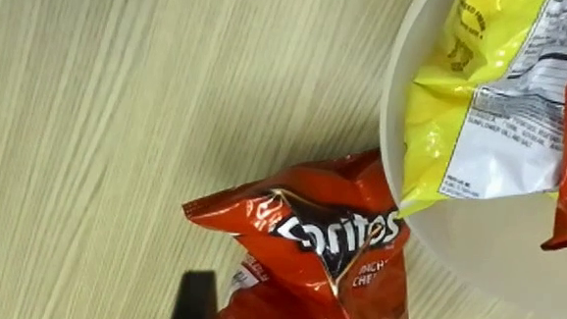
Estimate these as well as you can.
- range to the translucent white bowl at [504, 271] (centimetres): 33.6
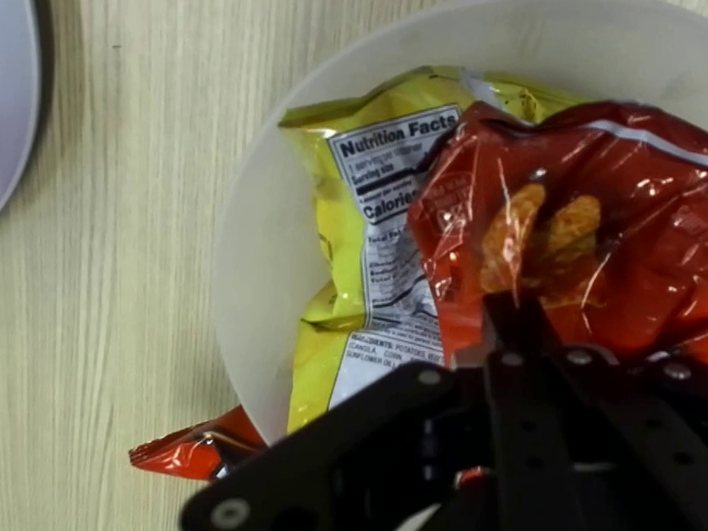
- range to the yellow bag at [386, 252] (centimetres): 19.4
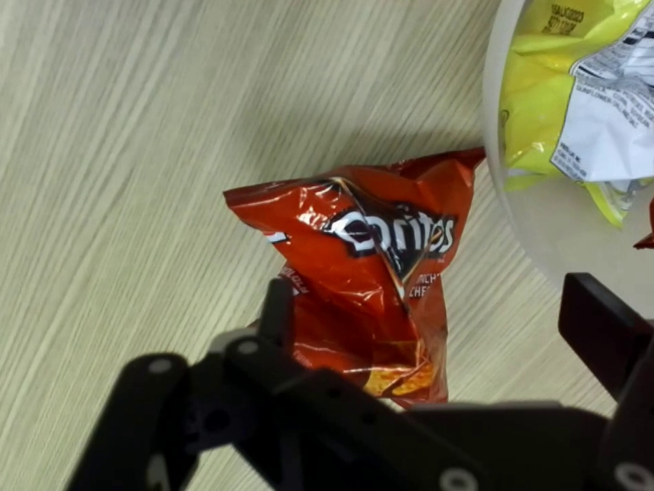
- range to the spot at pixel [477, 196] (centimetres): 26.9
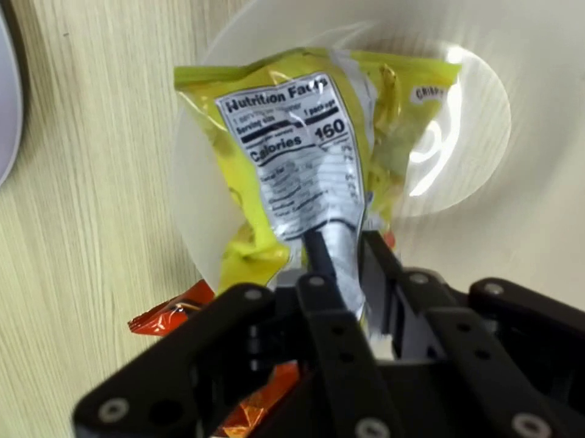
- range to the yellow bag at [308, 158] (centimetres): 16.0
